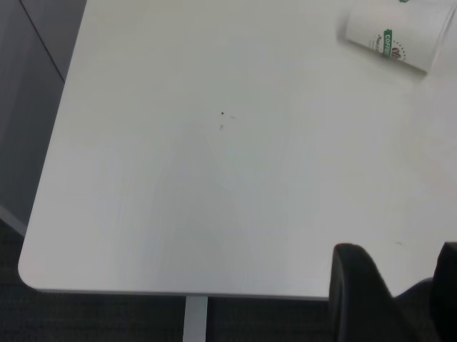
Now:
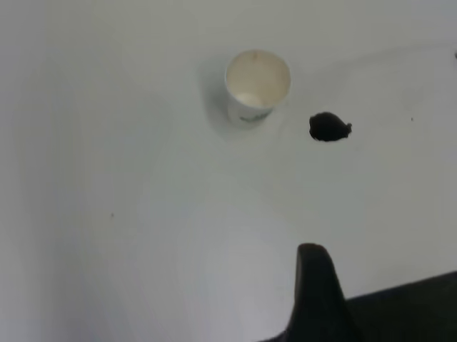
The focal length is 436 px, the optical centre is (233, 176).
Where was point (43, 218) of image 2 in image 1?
[158, 108]
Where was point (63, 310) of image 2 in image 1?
[152, 195]
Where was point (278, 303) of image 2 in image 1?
[394, 254]
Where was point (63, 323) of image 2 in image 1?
[148, 208]
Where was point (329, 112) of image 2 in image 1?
out of view
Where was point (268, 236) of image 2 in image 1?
[394, 179]
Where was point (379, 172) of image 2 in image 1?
out of view
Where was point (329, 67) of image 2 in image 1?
out of view
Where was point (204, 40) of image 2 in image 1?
out of view
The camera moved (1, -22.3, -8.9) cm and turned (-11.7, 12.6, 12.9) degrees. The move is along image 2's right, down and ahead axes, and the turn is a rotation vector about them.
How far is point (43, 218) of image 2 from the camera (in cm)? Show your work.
In image 1: (158, 108)
Lens distortion: small
With the camera's turn undone = (158, 108) rotated by (11.7, -12.6, -12.9) degrees = (21, 37)
Shift in y = 37 - 218 = -181 px
Pixels from centre = 37 - 176 = -139 px
Depth = (focal length · move down - pixels from centre · move ahead) / shift = (436 · (-22.3) - (-139) · (-8.9)) / (-181) = (-9722.8 - 1237.1) / (-181) = -10959.9 / (-181) = 60.6 cm
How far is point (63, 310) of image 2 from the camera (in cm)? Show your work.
In image 1: (152, 195)
Lens distortion: small
With the camera's turn undone = (152, 195) rotated by (11.7, -12.6, -12.9) degrees = (43, 135)
Shift in y = 135 - 310 = -175 px
Pixels from centre = 135 - 176 = -41 px
Depth = (focal length · move down - pixels from centre · move ahead) / shift = (436 · (-22.3) - (-41) · (-8.9)) / (-175) = (-9722.8 - 364.9) / (-175) = -10087.7 / (-175) = 57.6 cm
